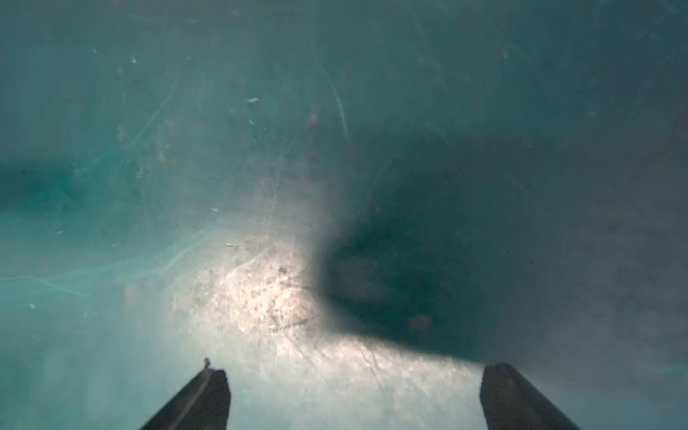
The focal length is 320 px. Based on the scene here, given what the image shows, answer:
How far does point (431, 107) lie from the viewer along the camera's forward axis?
0.398 feet

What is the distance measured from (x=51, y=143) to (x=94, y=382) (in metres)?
0.11

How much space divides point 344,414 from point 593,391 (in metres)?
0.10

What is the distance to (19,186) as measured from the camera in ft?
0.49

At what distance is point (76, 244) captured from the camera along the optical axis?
149 millimetres

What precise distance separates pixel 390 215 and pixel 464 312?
0.05 metres

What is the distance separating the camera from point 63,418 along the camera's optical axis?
15.8cm

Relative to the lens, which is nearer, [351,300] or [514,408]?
[514,408]

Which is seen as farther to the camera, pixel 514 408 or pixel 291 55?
pixel 291 55

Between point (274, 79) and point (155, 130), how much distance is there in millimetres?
56

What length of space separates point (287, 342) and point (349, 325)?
28 mm

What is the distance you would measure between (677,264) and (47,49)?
26.6 centimetres

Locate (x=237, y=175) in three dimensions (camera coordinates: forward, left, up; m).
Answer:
(0.135, 0.045, 0.015)

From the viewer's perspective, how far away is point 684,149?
0.11 meters

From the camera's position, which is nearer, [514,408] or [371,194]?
[514,408]

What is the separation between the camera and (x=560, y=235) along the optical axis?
0.387 feet

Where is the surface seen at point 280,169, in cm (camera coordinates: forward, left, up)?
(13.2, 2.6, 1.8)

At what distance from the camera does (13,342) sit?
0.16 m

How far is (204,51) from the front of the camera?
133 mm

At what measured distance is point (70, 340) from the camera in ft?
0.50

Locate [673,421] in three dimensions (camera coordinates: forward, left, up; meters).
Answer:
(0.117, -0.122, -0.071)
